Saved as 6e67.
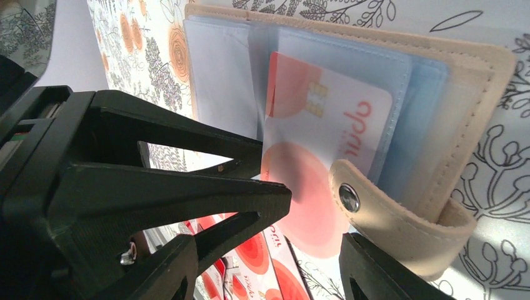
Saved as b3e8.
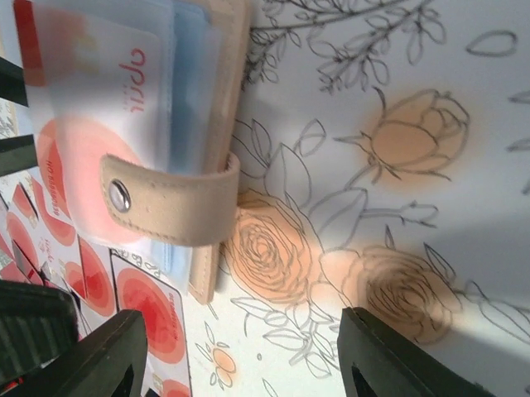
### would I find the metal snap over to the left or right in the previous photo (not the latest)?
right

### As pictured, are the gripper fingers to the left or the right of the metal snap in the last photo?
right

